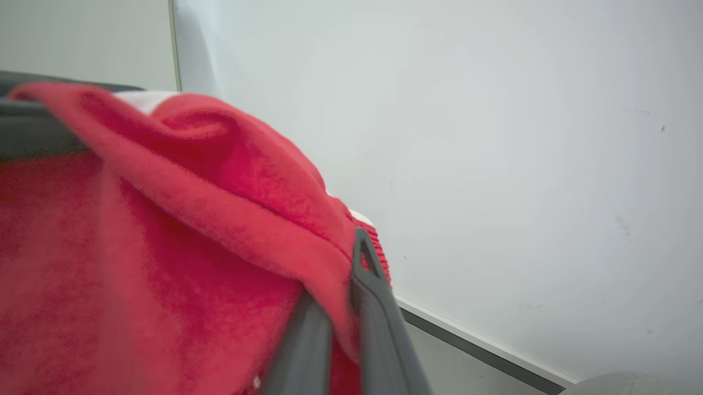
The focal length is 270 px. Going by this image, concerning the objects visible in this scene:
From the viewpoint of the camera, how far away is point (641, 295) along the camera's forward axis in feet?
1.464

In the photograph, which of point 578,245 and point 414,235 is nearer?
point 578,245

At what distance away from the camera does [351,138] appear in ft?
2.175

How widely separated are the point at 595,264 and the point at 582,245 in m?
0.043

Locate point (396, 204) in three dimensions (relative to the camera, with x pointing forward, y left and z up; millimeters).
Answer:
(658, -113, 34)

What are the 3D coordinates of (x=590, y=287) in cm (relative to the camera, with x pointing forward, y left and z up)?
(48.8, -45.8, -13.1)

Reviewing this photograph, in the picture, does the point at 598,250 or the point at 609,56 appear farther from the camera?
the point at 598,250

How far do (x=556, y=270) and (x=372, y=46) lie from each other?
592mm

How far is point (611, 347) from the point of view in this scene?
50.1cm

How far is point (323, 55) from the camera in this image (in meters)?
0.626

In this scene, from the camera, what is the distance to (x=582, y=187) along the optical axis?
0.446 metres

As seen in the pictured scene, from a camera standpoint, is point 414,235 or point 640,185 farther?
point 414,235

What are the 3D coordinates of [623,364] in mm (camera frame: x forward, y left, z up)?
(498, -550, -294)

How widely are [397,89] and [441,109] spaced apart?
105 millimetres

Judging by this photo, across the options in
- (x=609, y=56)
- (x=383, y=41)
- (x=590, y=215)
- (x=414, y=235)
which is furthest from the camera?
(x=414, y=235)

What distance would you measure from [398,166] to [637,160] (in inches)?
16.14

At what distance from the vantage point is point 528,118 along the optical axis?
45.6cm

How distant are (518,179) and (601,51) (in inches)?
8.80

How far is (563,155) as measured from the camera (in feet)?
1.465

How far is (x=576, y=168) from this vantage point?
1.453 feet

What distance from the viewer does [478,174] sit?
53.3 cm

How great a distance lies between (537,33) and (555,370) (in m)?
0.683

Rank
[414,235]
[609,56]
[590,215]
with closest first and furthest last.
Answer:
1. [609,56]
2. [590,215]
3. [414,235]
